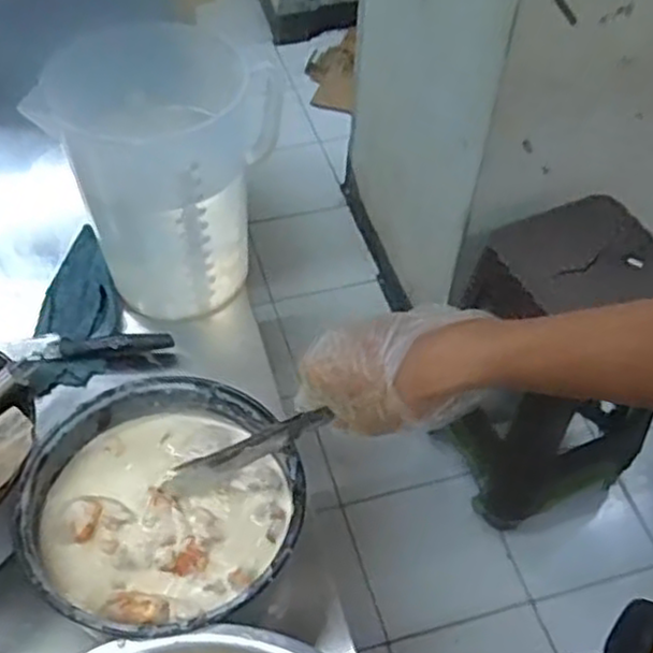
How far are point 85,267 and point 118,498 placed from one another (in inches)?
14.40

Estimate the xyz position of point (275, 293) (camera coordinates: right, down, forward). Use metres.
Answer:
(-0.123, -0.077, 1.897)

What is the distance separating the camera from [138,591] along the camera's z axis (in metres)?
0.630

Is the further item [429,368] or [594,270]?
[594,270]

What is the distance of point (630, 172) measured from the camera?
1.413 metres

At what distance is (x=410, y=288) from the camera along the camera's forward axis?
165.5 cm

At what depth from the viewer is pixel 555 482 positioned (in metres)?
1.567

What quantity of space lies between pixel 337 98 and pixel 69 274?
1.667m

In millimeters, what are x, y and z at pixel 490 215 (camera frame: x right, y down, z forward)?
(288, -194, 1398)

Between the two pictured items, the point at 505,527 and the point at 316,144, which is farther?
the point at 316,144

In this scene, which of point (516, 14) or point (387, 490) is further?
point (387, 490)

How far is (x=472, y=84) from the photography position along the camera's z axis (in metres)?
1.316

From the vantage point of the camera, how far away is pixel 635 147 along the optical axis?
1.391 metres

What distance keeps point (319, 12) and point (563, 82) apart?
135.6 cm

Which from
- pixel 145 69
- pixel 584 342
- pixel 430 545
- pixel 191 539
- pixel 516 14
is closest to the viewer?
pixel 584 342

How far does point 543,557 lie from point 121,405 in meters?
1.113

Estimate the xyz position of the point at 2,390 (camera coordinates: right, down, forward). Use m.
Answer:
(-0.282, 0.056, 0.682)

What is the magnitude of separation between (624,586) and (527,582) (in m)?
0.184

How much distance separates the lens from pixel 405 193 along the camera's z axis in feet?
5.310

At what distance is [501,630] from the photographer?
1421mm

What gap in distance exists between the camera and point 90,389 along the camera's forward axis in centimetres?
84.5

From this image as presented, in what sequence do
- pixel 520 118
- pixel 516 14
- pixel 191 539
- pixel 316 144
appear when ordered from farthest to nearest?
pixel 316 144 > pixel 520 118 > pixel 516 14 > pixel 191 539

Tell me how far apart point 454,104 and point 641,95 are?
12.12 inches
